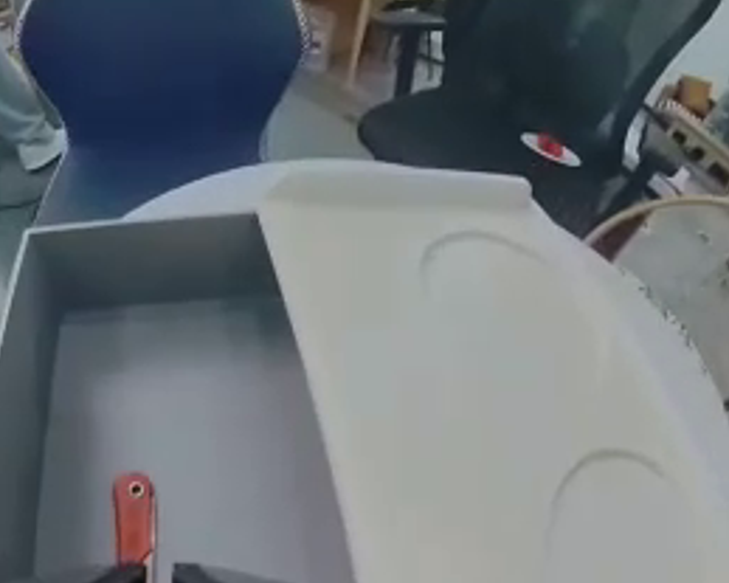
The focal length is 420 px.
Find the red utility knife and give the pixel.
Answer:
[133, 522]

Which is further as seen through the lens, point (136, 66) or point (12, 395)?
point (136, 66)

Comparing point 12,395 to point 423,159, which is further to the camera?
point 423,159

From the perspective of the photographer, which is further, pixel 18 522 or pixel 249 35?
pixel 249 35

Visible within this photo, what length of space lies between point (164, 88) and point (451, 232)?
637 millimetres

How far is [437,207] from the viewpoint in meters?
0.206

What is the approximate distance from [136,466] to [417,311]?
0.127 metres

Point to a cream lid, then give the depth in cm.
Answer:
(479,406), 14.1 cm

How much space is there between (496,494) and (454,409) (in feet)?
0.092

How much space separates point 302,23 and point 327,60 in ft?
8.379

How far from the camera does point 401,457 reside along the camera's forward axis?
0.395ft

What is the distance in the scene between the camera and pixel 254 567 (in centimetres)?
14.0

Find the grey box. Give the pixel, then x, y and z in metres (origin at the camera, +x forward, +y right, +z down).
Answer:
(12,390), at (0.113, -0.123, 0.033)

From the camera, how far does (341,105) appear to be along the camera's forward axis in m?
2.407

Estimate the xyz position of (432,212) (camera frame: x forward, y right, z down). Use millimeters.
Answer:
(201, 30, -34)

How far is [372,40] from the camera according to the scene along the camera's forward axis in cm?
297.1

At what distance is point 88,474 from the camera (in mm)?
137

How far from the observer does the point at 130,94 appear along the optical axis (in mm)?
617

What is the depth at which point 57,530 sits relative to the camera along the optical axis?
11.9 cm

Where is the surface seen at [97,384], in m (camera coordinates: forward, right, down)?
(0.163, -0.118, 0.041)
